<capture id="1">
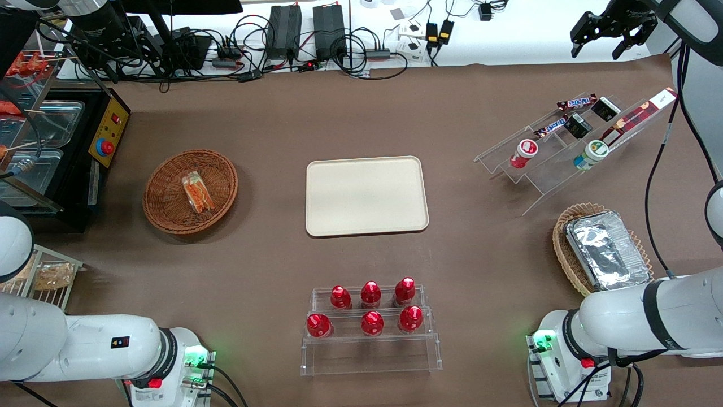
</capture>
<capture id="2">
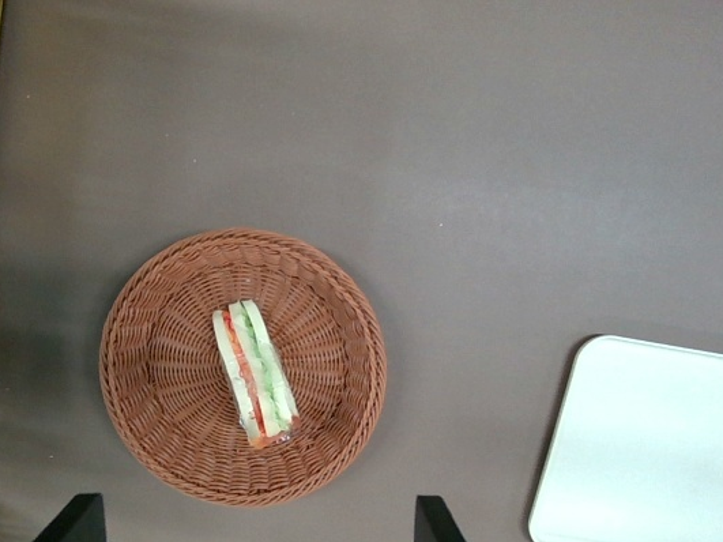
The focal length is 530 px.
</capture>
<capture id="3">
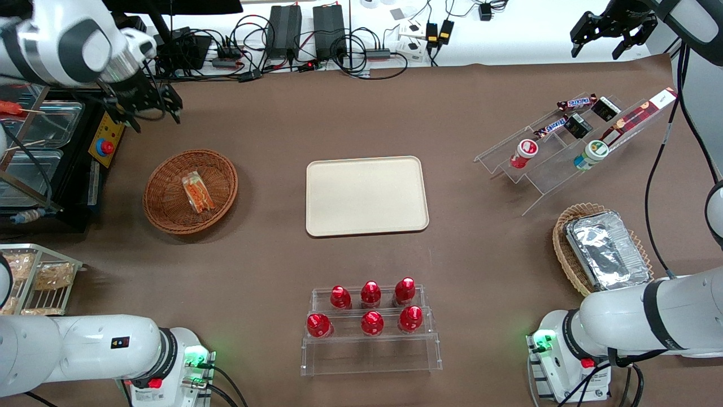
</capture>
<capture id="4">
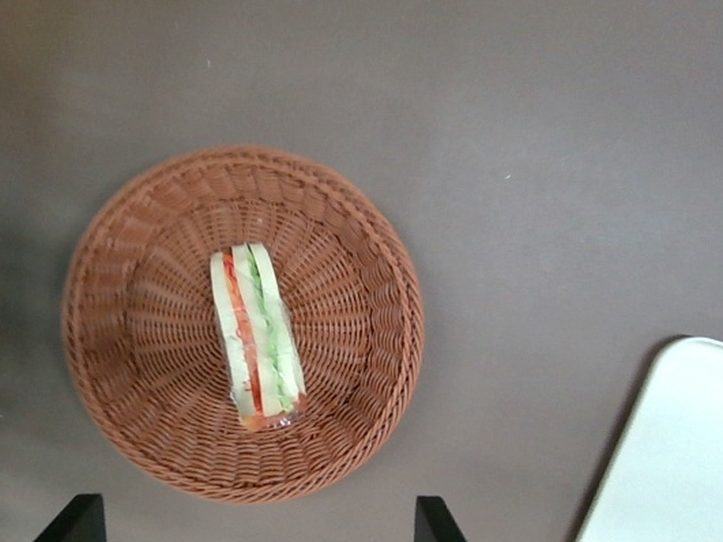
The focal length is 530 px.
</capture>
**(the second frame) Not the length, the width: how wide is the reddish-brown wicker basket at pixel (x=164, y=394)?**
Approximately 29.3 cm

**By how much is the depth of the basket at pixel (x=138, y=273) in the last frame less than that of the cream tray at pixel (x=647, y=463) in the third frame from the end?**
14.2 cm

